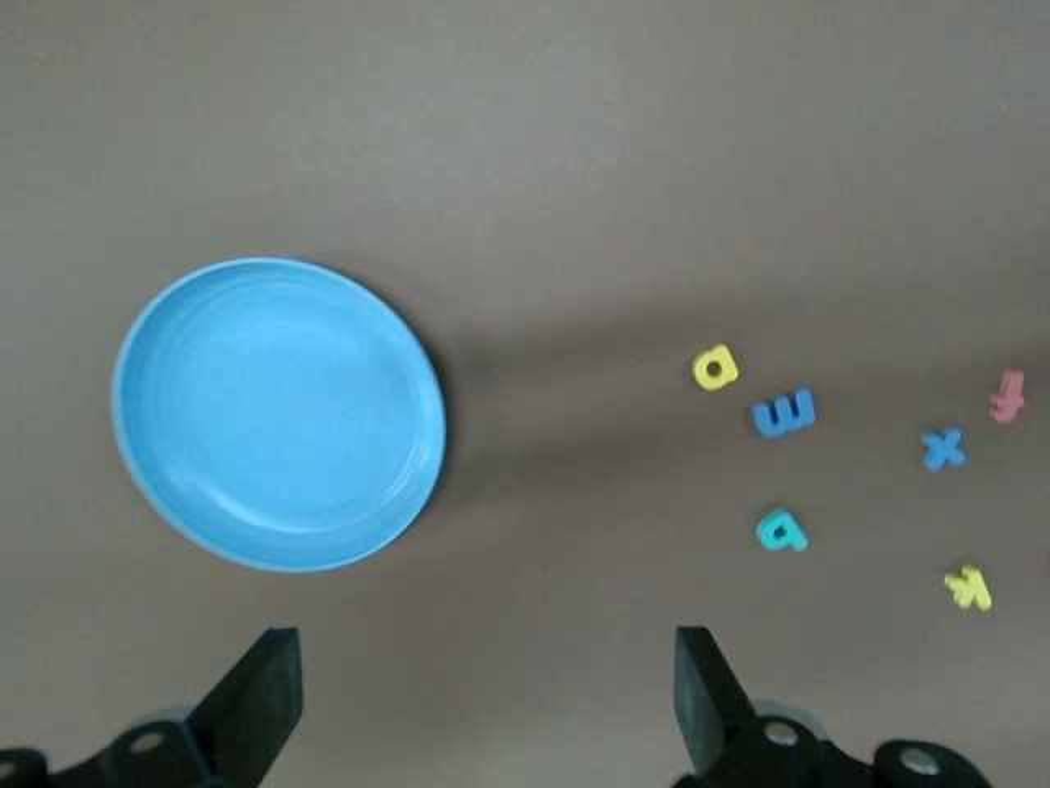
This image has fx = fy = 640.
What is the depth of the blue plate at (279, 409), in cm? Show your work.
Physical size ≈ 19.6 cm
Edges: (159, 294), (397, 532)
Size in the image = √((397 - 159)² + (532 - 294)²) = 337 px
Depth = focal length · physical size / size in the image = 640 · 19.6 / 337 = 37.2 cm
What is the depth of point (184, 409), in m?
0.39
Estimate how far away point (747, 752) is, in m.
0.10
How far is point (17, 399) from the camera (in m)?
0.40
